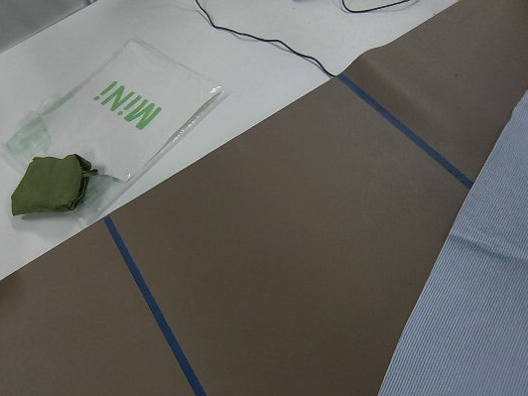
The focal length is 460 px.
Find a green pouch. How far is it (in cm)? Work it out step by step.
Position in the image: (52, 186)
Opposite edges: (17, 186), (87, 181)
Span in the image = √((87 - 17)² + (186 - 181)²) = 70 px
True span ≈ 12.6 cm
Depth = focal length · true span / span in the image = 460 · 12.6 / 70 = 82.8 cm
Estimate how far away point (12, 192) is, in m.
0.840
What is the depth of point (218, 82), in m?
0.888
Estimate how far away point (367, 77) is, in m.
0.684
